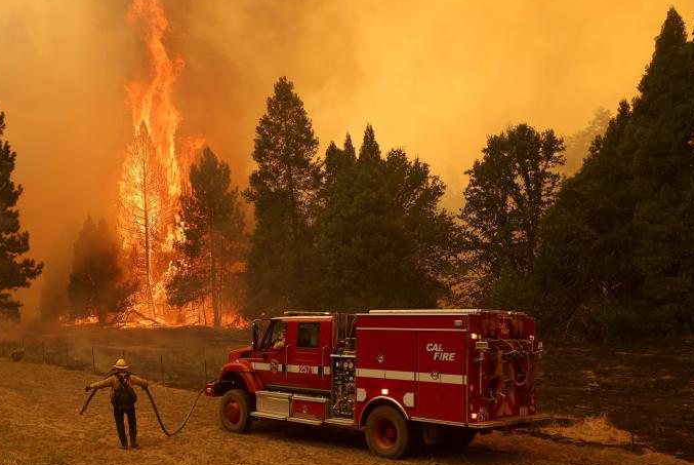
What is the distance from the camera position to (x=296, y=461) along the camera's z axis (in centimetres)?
1317

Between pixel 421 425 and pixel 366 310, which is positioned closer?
pixel 421 425

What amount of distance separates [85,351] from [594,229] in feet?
105

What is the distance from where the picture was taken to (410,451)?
43.9 ft

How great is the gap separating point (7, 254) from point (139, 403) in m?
28.3

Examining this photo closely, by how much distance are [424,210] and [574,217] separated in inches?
616

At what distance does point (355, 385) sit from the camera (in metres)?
14.3

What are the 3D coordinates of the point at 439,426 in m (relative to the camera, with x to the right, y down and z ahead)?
(2.01, 4.22, 13.38)

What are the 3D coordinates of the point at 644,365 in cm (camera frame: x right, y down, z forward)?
(1261, 565, 2613)

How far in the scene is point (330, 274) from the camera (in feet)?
137

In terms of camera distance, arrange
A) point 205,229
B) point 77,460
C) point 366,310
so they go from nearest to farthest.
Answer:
point 77,460 < point 366,310 < point 205,229

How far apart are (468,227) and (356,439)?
29.7 meters

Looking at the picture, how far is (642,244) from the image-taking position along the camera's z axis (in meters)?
31.2

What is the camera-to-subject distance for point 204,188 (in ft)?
210

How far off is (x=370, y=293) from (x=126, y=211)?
43.5 metres

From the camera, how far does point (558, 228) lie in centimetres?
3351

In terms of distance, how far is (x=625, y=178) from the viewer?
34.0 meters

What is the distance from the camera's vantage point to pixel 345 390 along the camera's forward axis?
14784mm

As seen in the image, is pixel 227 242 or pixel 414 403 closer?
pixel 414 403

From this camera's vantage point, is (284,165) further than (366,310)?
Yes

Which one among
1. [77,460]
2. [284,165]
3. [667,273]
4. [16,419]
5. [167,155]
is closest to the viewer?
[77,460]

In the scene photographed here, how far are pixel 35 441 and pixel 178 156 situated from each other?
67.3 meters

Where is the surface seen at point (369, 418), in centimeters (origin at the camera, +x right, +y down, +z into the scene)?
(51, 421, 1393)
